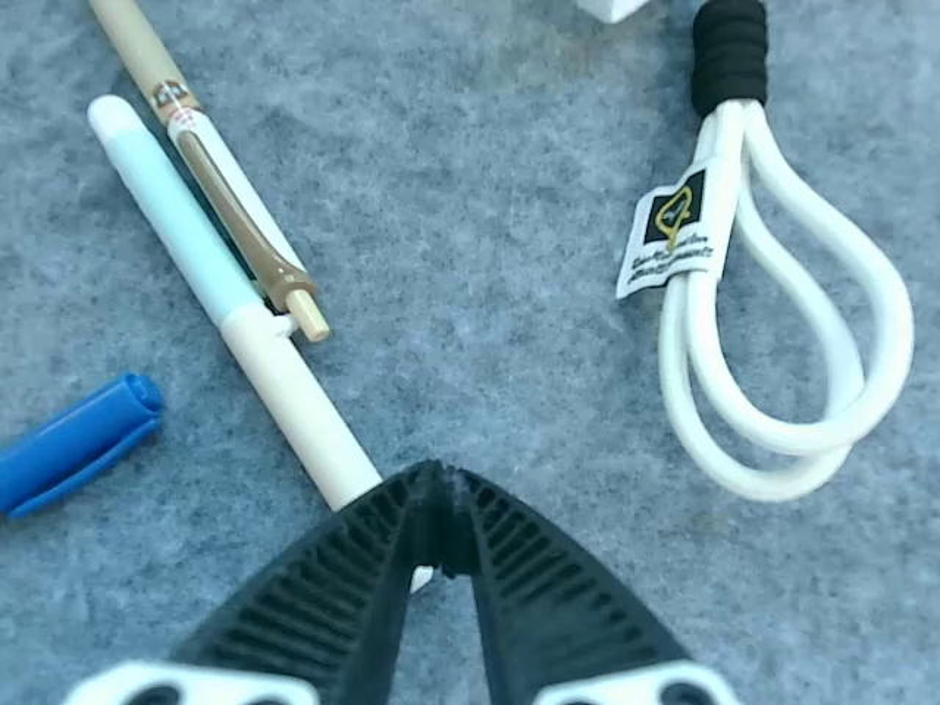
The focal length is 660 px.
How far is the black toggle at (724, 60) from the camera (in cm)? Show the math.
Real span ≈ 1.6 cm
Edge pixels: (693, 60), (765, 60)
Apparent span = 765 - 693 = 72 px
Distance = focal length · real span / apparent span = 660 · 1.6 / 72 = 14.7 cm
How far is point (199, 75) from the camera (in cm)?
17.2
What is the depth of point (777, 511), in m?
0.139
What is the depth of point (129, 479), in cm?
14.6
